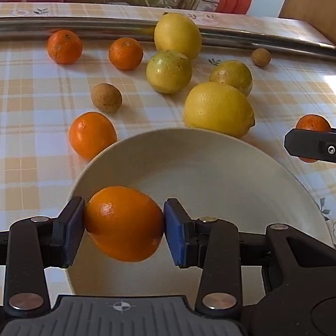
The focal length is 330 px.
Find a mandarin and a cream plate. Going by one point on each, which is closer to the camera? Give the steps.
Mandarin: at (123, 222), depth ≈ 12.8 cm
Cream plate: at (216, 181), depth ≈ 25.4 cm
Depths: 12.8 < 25.4
Answer: mandarin
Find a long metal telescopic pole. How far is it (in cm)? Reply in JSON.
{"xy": [41, 29], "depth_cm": 36.3}
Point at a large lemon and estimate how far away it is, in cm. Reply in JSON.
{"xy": [217, 109], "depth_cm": 26.6}
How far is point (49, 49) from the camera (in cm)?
33.5
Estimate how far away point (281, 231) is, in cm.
9.0
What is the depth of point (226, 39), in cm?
42.4
